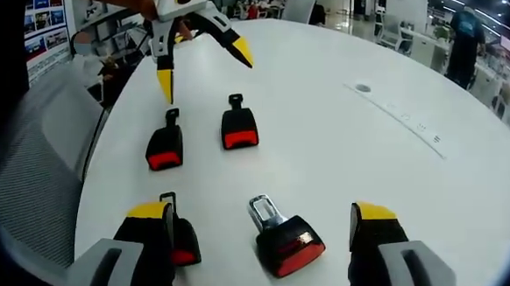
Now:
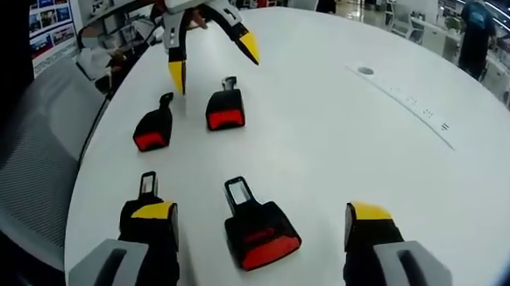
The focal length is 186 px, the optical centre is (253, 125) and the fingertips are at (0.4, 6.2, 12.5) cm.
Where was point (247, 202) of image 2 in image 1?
[273, 218]
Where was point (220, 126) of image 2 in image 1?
[234, 145]
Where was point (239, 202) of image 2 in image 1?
[265, 218]
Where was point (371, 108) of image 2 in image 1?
[371, 124]
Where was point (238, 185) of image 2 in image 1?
[262, 203]
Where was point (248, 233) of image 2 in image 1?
[279, 245]
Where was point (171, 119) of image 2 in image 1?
[181, 137]
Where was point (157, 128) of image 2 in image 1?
[170, 147]
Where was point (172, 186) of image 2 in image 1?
[191, 205]
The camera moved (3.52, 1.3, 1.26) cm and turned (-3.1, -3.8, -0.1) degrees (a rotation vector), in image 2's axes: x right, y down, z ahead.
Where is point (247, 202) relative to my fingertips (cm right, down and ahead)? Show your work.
Match in image 1: (273, 218)
Lens distortion: small
Without the rotation = (273, 218) rotated by (3.1, 3.8, 0.1) degrees = (285, 207)
Parallax in x = 285 - 247 = 38 px
Pixels from centre = 285 - 253 = 32 px
Depth = (focal length × move right - pixels from centre × move ahead) / parallax = (186 × 3.52 - 32 × 1.26) / 38 = (654.72 - 40.32) / 38 = 614.4 / 38 = 16.2 cm
Right of the camera ≈ -0.5 cm
Down from the camera ≈ 7.1 cm
From the fingertips = (right, down, depth) - fingertips = (-0.5, 7.1, 16.2) - (0.4, 6.2, 12.5) = (-0.9, 0.9, 3.7) cm
Between the fingers? no
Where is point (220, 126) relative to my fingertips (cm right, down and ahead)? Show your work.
Match in image 1: (234, 145)
Lens distortion: small
Without the rotation = (234, 145) rotated by (3.1, 3.8, 0.1) degrees = (246, 135)
Parallax in x = 246 - 220 = 26 px
Pixels from centre = 246 - 253 = -7 px
Depth = (focal length × move right - pixels from centre × move ahead) / parallax = (186 × 3.52 - (-7) × 1.26) / 26 = (654.72 - (-8.82)) / 26 = 663.54 / 26 = 25.5 cm
Right of the camera = (x - centre x) × depth / focal length = (220 - 253) × 25.5 / 186 = -4.5 cm
Down from the camera = (y - centre y) × depth / focal length = (126 - 125) × 25.5 / 186 = 0.1 cm
From the fingertips = (right, down, depth) - fingertips = (-4.5, 0.1, 25.5) - (0.4, 6.2, 12.5) = (-4.9, -6.1, 13.0) cm
Between the fingers? no
